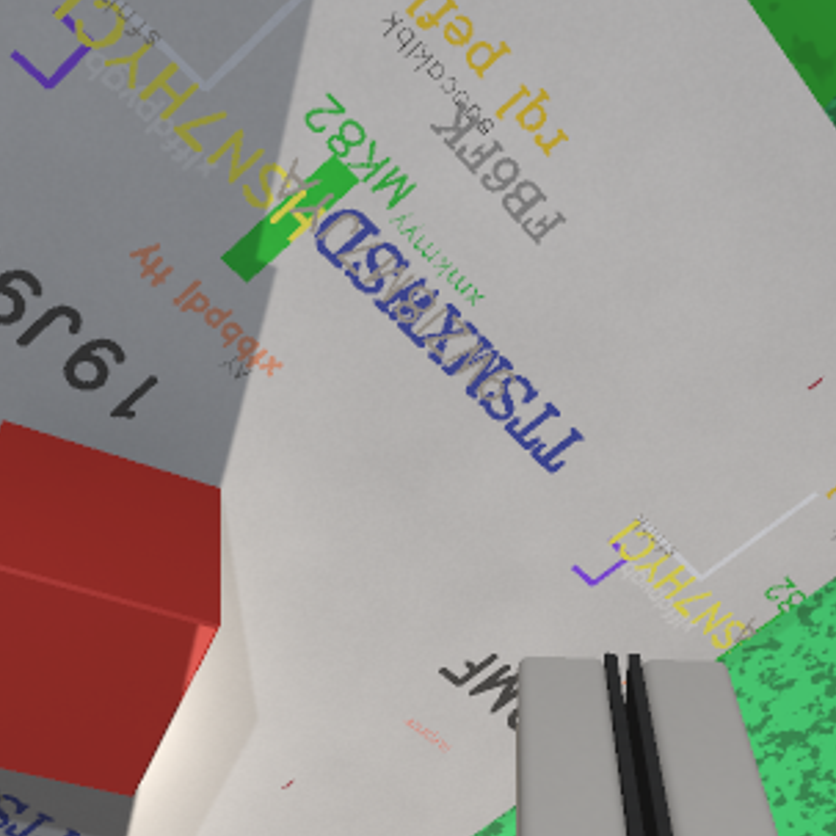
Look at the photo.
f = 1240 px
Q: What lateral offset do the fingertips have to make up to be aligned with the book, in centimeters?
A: left: 3.8
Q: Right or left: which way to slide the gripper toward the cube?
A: left
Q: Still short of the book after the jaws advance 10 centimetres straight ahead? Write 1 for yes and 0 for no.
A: 0
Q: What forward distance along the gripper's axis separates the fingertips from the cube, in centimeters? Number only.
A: 4.5
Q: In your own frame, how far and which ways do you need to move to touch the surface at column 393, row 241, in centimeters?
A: left: 2.6 / up: 2.3 / forward: 7.9
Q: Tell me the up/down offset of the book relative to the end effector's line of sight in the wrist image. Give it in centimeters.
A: up: 1.9
